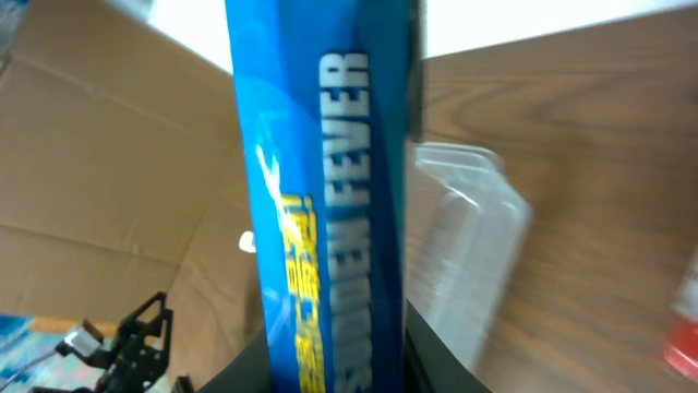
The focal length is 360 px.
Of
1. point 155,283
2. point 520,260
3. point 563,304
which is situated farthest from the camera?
point 155,283

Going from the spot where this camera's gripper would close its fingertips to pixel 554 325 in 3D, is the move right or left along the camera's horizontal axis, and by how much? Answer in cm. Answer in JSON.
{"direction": "right", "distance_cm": 18.1}

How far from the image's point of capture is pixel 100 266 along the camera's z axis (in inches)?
39.86

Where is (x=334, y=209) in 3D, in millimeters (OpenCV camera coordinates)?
(-2, 2, 54)

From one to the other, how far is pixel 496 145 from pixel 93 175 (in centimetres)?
101.9

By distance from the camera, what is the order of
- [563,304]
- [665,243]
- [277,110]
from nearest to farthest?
1. [277,110]
2. [665,243]
3. [563,304]

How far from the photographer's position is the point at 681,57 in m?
0.306

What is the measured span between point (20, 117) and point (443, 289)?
1.052 meters

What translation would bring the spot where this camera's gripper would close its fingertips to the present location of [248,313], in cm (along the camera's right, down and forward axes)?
(-19.1, 19.7, 59.5)

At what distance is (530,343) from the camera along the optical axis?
0.312 metres

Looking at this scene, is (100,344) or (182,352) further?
(182,352)

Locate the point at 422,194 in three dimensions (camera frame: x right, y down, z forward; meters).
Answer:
(0.101, 0.000, 0.468)

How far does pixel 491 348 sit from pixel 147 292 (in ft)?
3.538

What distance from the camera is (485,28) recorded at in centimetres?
43.8

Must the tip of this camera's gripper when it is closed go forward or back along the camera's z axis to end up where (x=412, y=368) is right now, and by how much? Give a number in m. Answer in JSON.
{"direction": "back", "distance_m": 0.032}

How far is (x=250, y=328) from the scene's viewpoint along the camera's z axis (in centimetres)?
66.4

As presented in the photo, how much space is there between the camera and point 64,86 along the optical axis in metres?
0.883

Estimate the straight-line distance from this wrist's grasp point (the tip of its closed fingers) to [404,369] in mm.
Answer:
32

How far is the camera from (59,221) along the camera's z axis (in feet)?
3.078

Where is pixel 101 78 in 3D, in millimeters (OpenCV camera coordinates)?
(-638, -306, 918)

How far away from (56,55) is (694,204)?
3.926ft

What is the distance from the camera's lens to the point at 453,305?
380mm

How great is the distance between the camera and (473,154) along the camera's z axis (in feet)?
1.004

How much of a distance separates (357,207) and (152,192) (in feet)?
3.740

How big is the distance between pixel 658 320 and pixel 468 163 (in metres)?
0.182

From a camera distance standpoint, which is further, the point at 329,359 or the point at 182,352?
the point at 182,352
